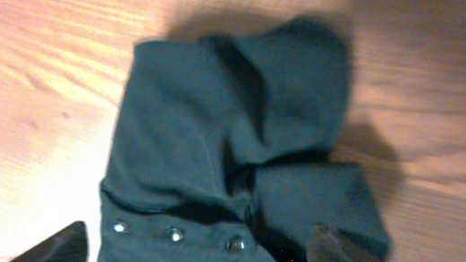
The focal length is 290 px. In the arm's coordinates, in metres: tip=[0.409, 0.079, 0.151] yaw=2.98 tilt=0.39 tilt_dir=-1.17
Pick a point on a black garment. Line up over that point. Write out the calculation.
Black garment: pixel (222, 174)
Spot straight below the gripper: (232, 177)
Gap right in the picture ≈ -0.005 m
Gap up in the picture ≈ 0.002 m
Picture right, in the arm's axes = (cos(yaw), sin(yaw)) = (cos(2.98), sin(2.98)) = (-0.987, 0.161)
Picture up, in the arm's axes = (-sin(yaw), cos(yaw)) = (-0.161, -0.987)
Move = gap right × picture right + gap up × picture up = -0.005 × (-0.987, 0.161) + 0.002 × (-0.161, -0.987) = (0.005, -0.003) m
Goal = tip + move = (0.409, 0.079) + (0.005, -0.003) = (0.414, 0.076) m
Length of the move = √(0.005² + (-0.003)²) = 0.006 m
Already lined up (within 0.02 m)? 0.006 < 0.02, so yes
